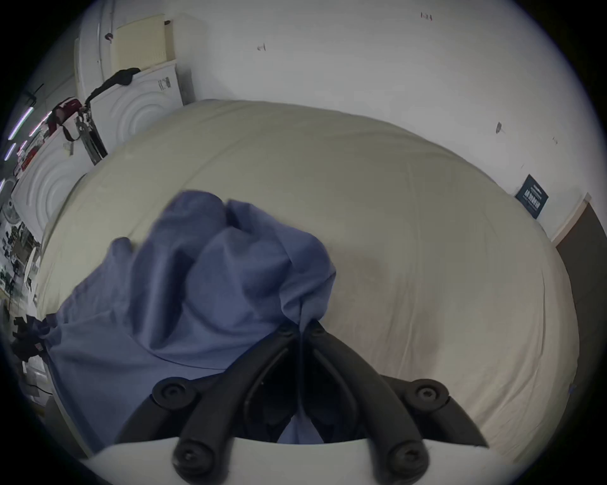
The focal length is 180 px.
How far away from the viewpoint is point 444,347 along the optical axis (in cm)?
11.2

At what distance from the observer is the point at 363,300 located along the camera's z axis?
142mm

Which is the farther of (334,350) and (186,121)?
(186,121)

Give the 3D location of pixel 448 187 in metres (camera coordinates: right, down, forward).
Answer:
(0.273, -0.106, 0.257)

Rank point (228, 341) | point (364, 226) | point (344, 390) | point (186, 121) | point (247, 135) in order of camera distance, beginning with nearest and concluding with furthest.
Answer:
point (344, 390) < point (228, 341) < point (364, 226) < point (247, 135) < point (186, 121)

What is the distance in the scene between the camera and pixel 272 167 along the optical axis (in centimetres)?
24.7

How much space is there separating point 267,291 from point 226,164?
239 millimetres

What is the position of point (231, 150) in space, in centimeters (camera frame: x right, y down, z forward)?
(-13.2, -17.0, 28.5)

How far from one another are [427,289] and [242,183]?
252 millimetres

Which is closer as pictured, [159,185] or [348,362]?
[348,362]

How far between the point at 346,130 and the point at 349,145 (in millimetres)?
92

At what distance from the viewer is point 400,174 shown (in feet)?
0.851

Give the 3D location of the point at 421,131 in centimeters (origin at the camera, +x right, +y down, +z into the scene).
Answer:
(41.6, -39.4, 46.5)

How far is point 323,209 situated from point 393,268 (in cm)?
9.8

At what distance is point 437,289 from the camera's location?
0.477 feet

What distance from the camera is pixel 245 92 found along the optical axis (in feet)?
2.169

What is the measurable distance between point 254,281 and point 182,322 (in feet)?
0.225

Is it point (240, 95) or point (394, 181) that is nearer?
point (394, 181)

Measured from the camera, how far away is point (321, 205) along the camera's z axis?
0.666 feet

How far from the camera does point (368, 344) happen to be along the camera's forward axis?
0.121 meters

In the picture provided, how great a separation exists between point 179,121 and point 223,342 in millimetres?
765

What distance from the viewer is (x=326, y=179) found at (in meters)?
0.234

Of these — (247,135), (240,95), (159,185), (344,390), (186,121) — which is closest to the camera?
(344,390)
